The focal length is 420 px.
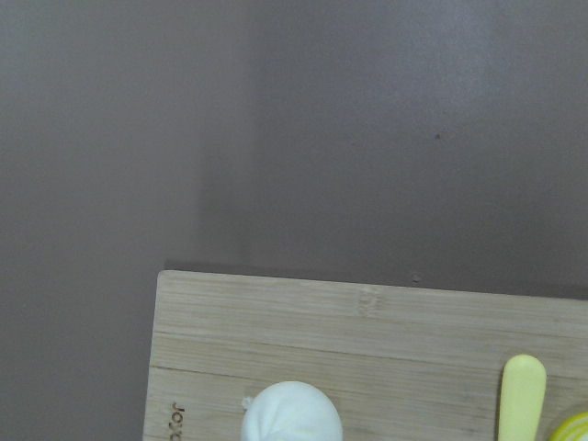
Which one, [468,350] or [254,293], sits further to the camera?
[254,293]

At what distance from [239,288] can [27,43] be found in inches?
10.90

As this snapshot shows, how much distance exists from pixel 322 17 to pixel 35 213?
0.874ft

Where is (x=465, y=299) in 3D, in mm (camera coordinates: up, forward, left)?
(-47, 251, -101)

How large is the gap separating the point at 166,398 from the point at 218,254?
0.100m

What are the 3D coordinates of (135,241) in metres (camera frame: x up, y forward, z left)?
(-0.016, 0.316, 0.119)

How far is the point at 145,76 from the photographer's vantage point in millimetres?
327

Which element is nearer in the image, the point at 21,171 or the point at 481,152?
the point at 481,152

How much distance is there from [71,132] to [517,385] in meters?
0.355

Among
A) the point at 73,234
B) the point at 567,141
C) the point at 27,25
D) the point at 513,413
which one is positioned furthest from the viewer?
the point at 27,25

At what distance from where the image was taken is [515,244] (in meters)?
0.264

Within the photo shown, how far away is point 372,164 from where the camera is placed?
0.940 ft

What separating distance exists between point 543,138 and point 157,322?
278 mm

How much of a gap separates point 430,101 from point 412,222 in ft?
0.269

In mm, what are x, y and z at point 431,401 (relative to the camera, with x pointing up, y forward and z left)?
(-107, 249, -80)

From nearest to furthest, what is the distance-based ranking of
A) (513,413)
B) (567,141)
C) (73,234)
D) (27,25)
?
1. (513,413)
2. (567,141)
3. (73,234)
4. (27,25)

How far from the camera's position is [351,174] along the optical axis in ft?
0.948

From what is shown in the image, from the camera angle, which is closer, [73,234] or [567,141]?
[567,141]

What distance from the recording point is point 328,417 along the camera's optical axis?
0.785 feet

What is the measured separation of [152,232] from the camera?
1.030 ft

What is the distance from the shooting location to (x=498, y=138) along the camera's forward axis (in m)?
0.272

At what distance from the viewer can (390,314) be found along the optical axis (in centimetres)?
25.9

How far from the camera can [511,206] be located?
26.7cm
